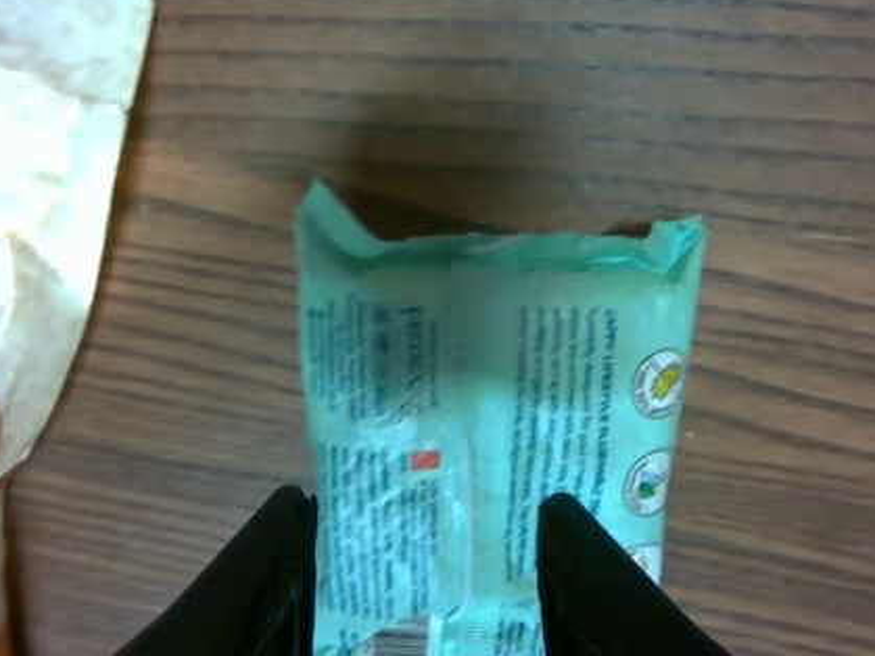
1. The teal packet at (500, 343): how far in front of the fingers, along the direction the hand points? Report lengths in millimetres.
31
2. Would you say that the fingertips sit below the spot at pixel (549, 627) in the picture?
no
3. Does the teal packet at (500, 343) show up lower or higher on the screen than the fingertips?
higher
